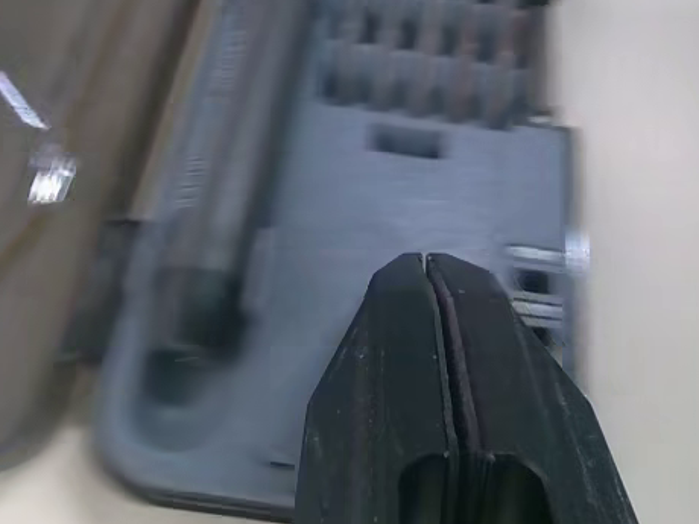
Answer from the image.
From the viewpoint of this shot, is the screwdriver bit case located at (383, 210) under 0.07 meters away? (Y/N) N
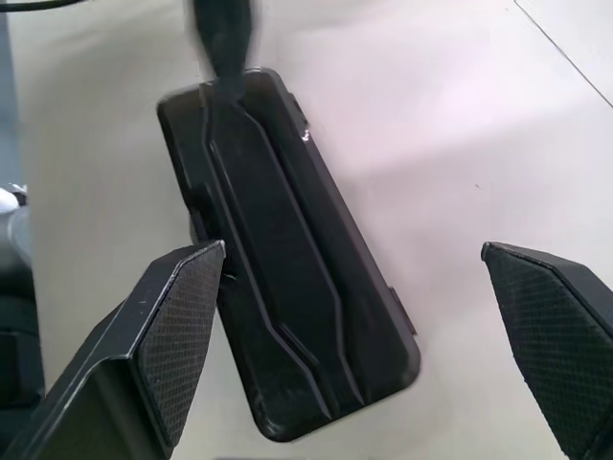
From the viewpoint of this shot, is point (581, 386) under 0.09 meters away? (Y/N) Y
